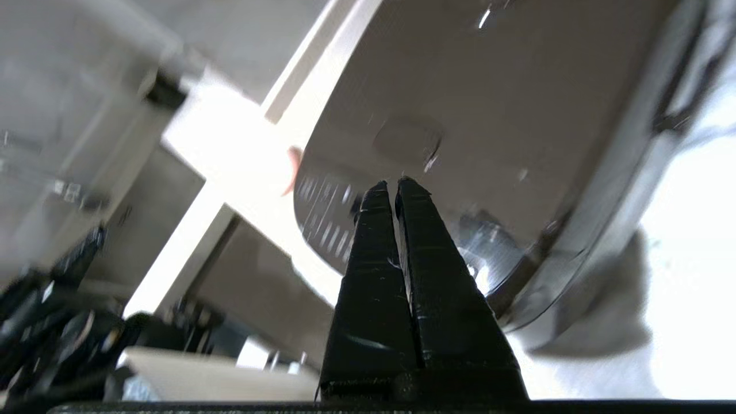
Prompt: From where this photo was taken, how far away is pixel [567, 255], in cm? Reply in plain English.
Response: It's about 20.7 cm away.

Prompt: Compute the norm of the vector from pixel [144, 95] to pixel [567, 255]. Measure in cm. Reply in plain English.
Response: roughly 114.8 cm

Prompt: Check the photo: how much farther is pixel [144, 95] than pixel [652, 76], in cm? Reply in plain English.
Response: Pixel [144, 95] sits 82.0 cm further back.

Prompt: Tell me the distance from the viewpoint to pixel [182, 275]. Measure in cm. Reply in plain English.
Response: Roughly 76.1 cm from the viewpoint.

Prompt: How far off is pixel [196, 263] from pixel [182, 275], in cm? Reply in plain English.
Response: About 3.5 cm, straight-line.

Prompt: Between pixel [196, 263] and pixel [572, 211], which is further from where the shot was taken? Reply in plain English.
Response: That would be pixel [196, 263].

